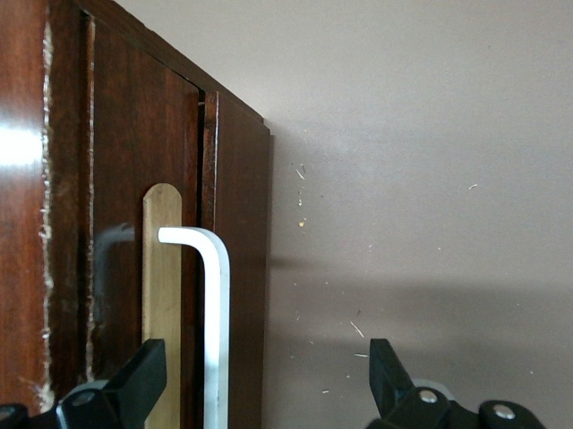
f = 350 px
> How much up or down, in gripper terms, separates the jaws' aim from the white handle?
up by 4.8 cm
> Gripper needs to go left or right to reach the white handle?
left
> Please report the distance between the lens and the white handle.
about 16.0 cm
